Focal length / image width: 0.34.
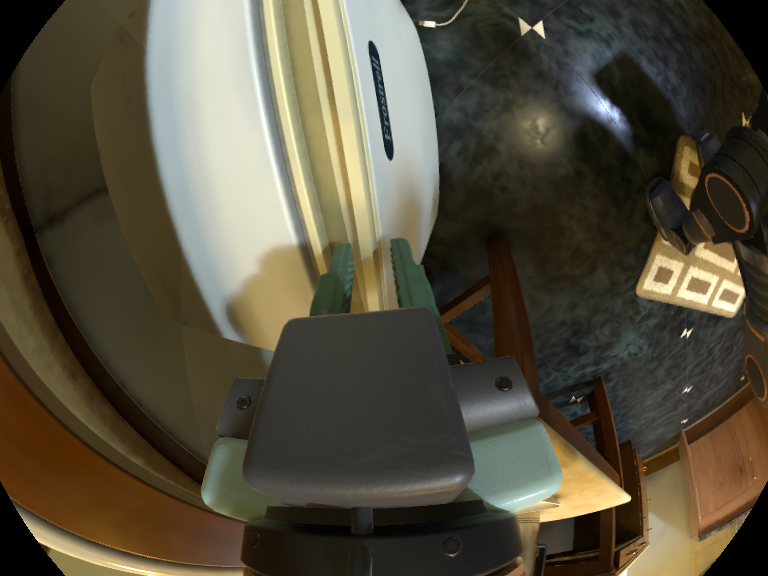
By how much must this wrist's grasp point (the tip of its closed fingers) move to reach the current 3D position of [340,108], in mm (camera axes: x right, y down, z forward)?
(-16, -75, -50)

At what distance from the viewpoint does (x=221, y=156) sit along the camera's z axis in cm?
14.8

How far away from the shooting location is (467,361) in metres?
0.867

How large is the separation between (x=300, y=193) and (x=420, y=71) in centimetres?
35.1

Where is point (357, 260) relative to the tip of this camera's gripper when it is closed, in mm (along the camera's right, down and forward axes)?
(-11, 3, 17)

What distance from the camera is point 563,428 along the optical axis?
270mm

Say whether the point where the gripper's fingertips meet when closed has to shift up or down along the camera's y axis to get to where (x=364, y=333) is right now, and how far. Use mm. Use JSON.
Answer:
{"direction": "down", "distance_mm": 31}

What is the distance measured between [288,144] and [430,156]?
12.41 inches

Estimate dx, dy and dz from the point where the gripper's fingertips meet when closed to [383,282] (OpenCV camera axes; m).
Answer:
(0.007, 0.019, 0.026)

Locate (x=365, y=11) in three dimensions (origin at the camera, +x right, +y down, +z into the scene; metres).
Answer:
(-0.014, -0.207, 0.114)

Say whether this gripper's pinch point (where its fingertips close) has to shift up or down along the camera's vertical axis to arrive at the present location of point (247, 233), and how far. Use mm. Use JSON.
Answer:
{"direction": "up", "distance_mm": 20}

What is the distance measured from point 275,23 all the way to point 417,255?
296 millimetres

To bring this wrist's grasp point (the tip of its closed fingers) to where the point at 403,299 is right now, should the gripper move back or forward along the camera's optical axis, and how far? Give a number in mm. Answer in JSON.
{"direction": "back", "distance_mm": 59}

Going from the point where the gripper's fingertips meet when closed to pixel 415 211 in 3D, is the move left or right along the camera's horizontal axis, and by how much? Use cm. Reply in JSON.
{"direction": "right", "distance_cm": 4.4}

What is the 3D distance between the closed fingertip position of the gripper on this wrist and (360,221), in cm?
2.3

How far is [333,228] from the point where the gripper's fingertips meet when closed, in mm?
34

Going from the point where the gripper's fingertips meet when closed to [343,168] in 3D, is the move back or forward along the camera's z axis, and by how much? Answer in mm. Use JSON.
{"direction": "back", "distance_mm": 19}

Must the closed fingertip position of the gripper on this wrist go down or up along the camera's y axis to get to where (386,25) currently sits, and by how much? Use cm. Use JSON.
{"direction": "up", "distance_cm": 23.0}

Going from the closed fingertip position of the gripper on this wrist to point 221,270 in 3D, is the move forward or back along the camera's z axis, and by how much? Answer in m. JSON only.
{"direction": "forward", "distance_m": 0.052}

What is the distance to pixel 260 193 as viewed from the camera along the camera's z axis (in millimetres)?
158
